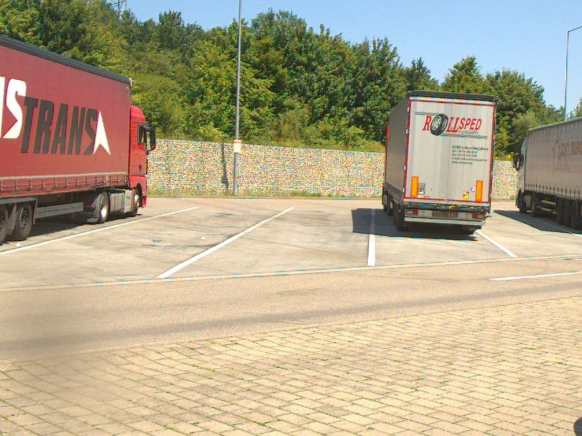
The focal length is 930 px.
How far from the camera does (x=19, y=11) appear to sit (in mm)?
45170

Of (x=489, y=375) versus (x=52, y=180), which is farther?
(x=52, y=180)

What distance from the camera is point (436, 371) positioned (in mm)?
7189

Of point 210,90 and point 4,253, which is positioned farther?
point 210,90

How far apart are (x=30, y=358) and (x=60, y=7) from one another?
39.9 metres

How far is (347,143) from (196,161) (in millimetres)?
13222

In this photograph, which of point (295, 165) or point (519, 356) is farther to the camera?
point (295, 165)

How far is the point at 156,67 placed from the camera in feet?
173

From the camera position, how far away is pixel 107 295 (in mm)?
13126

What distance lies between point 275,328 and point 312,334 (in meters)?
1.18

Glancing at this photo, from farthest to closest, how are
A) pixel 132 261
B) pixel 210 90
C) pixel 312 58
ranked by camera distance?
pixel 312 58 > pixel 210 90 > pixel 132 261

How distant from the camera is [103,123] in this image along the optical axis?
26.0 m

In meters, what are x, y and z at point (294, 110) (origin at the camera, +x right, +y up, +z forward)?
(0.21, 6.15, 56.25)

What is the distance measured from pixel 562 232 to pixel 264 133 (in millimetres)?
26383

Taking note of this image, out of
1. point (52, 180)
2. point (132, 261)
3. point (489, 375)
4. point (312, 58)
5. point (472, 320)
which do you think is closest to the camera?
point (489, 375)

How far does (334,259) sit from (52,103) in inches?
293

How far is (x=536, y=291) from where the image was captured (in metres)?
13.7

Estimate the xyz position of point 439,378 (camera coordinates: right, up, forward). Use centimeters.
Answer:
(111, -115, 695)

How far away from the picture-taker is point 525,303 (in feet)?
36.7

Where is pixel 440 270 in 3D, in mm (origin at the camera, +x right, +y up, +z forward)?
(2894, -971, 17910)

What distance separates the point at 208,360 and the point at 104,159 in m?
19.4

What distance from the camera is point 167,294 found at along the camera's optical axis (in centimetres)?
1334

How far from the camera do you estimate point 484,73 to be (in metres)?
72.3
